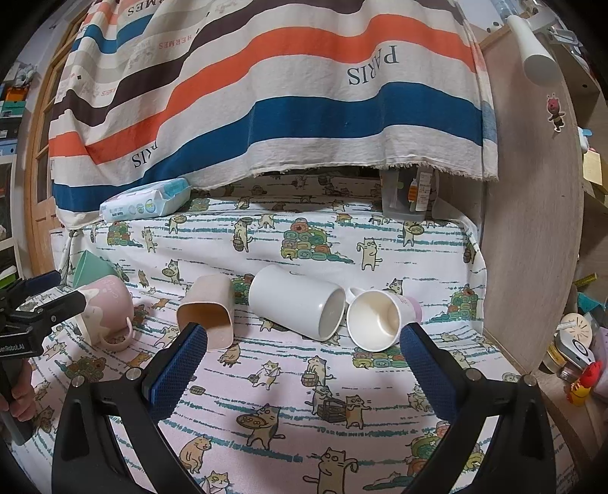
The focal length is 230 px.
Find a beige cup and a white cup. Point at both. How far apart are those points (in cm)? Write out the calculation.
Beige cup: at (203, 301), depth ~ 24.9 cm
White cup: at (309, 306), depth ~ 26.8 cm
Offset across the image ~ 12.1 cm
Depth offset = 26.8 - 24.9 = 1.9 cm
Straight-line distance = sqrt(offset across the image**2 + depth offset**2) = sqrt(12.1**2 + 1.9**2) = 12.2 cm
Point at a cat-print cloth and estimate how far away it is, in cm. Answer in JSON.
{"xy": [281, 410], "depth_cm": 18.0}
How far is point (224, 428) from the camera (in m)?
0.153
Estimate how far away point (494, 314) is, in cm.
26.8
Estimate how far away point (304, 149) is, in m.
0.303
